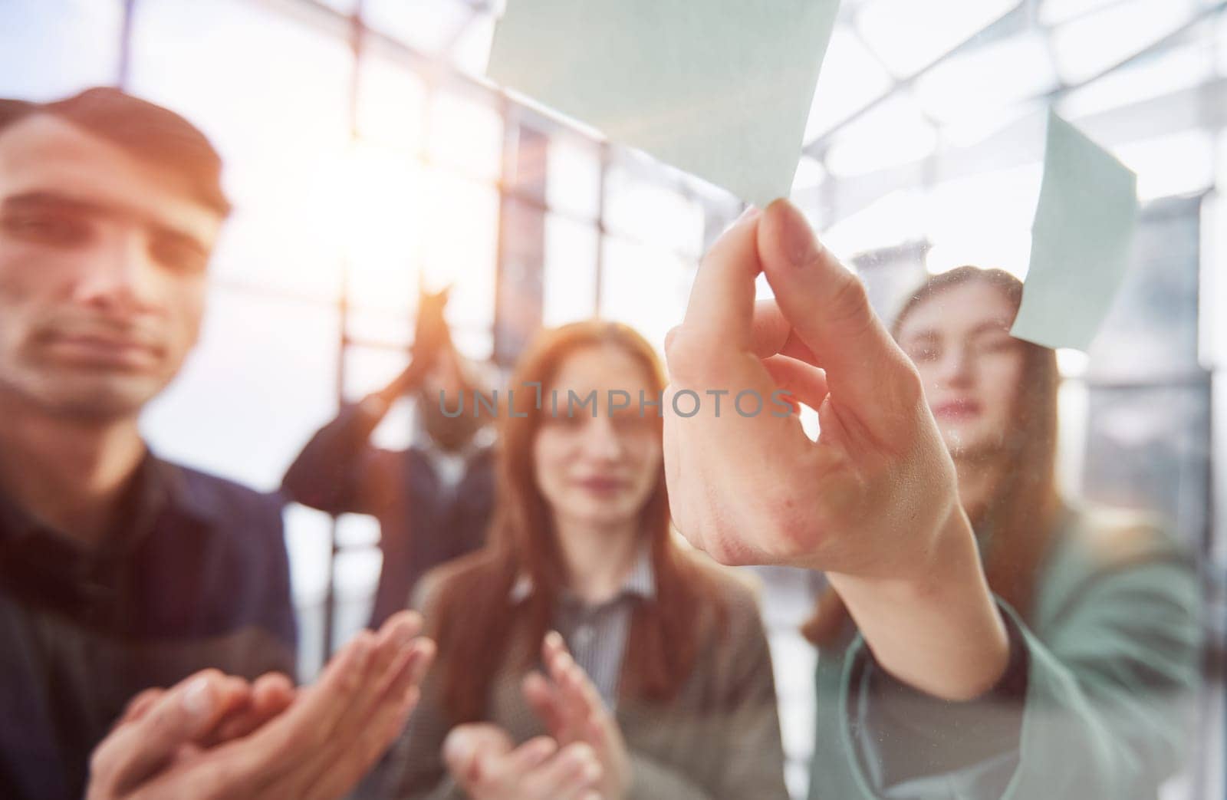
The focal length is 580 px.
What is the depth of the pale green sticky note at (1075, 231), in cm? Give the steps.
Endpoints: (1089, 137), (1054, 349)
True span: about 13.9 cm
Span in the image = sqrt((1089 - 1054)^2 + (349 - 137)^2) = 215 px
Distance from the camera = focal length * true span / span in the image = 580 * 13.9 / 215 = 37.5 cm
